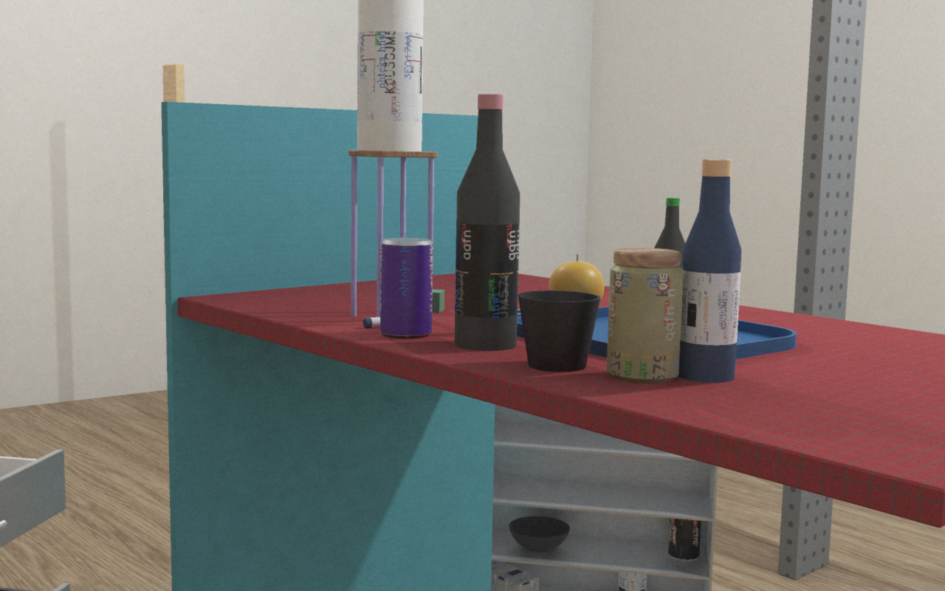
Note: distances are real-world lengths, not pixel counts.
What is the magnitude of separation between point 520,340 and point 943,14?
3560 mm

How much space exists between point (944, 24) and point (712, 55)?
121.3cm

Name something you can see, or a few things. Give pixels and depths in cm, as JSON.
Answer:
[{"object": "jar", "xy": [644, 315], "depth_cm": 108.8}, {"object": "can", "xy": [406, 287], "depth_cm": 132.0}]

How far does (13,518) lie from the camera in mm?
1660

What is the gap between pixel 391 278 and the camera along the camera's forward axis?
132.3 centimetres

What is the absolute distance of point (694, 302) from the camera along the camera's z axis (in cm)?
111.1

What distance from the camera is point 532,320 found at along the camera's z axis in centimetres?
114.8

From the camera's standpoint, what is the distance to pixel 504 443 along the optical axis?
2.480 meters

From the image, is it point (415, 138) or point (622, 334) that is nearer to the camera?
point (622, 334)

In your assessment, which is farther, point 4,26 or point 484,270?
point 4,26

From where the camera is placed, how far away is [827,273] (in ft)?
8.861

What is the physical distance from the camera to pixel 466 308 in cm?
126.4

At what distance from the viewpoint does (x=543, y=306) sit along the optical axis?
113.5cm

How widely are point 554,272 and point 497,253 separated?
12.86 inches

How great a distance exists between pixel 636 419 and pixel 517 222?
361mm

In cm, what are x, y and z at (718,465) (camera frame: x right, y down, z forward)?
(21.2, 14.6, 91.8)

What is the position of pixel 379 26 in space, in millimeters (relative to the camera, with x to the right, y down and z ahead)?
(-121, -351, 1392)

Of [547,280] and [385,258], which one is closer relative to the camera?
[385,258]
